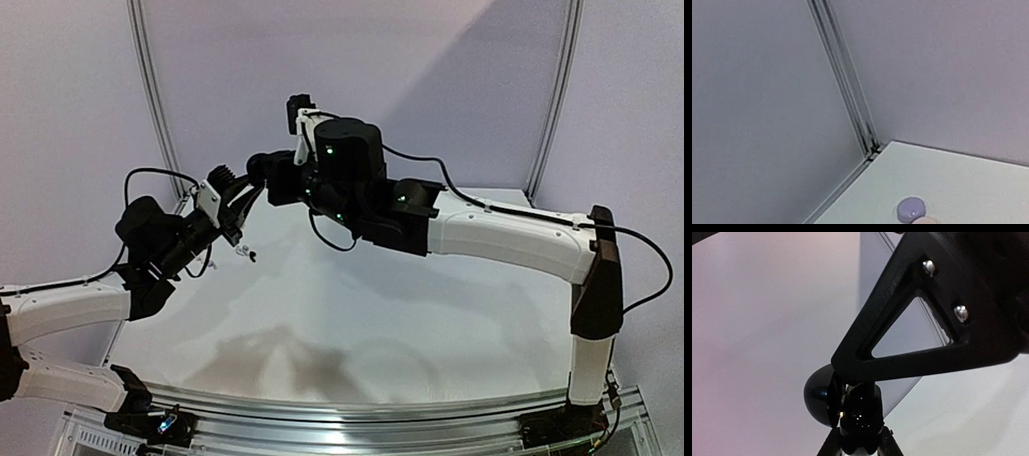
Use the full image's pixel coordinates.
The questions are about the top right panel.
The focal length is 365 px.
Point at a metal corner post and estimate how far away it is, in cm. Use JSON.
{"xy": [824, 28], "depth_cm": 70.1}
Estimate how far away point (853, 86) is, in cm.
76.3
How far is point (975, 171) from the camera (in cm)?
61.4
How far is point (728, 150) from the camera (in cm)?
60.4
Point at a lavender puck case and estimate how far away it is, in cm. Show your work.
Pixel: (911, 209)
Edge pixels: (897, 216), (924, 202)
Apparent size = √((924 - 897)² + (216 - 202)²) = 30 px
Real size ≈ 5.0 cm
Depth = focal length × real size / apparent size = 365 × 5.0 / 30 = 60.8 cm
